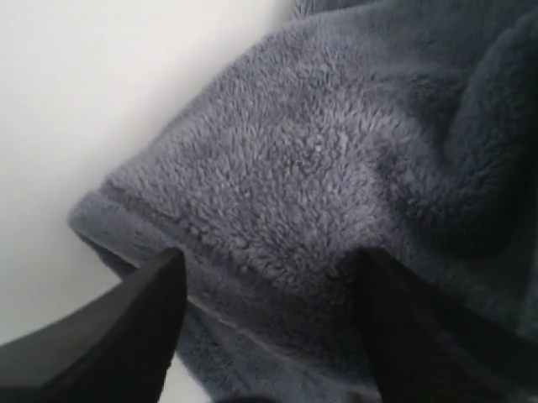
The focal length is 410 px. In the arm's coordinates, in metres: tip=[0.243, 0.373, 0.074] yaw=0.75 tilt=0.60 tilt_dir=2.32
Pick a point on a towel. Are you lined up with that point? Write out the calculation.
Towel: pixel (307, 188)
Going straight down, the gripper lands at: (273, 301)
Gap right in the picture: about 0.011 m
Gap up in the picture: about 0.034 m
Picture right, in the arm's axes = (cos(yaw), sin(yaw)) = (cos(0.75), sin(0.75)) = (0.732, 0.682)
Picture up, in the arm's axes = (-sin(yaw), cos(yaw)) = (-0.682, 0.732)
Move = gap right * picture right + gap up * picture up = 0.011 * (0.732, 0.682) + 0.034 * (-0.682, 0.732) = (-0.015, 0.032) m
Goal = tip + move = (0.243, 0.373) + (-0.015, 0.032) = (0.228, 0.405) m
Length of the move = sqrt((-0.015)^2 + 0.032^2) = 0.035 m
Lined up (within 0.02 m)? 0.035 >= 0.02, so no
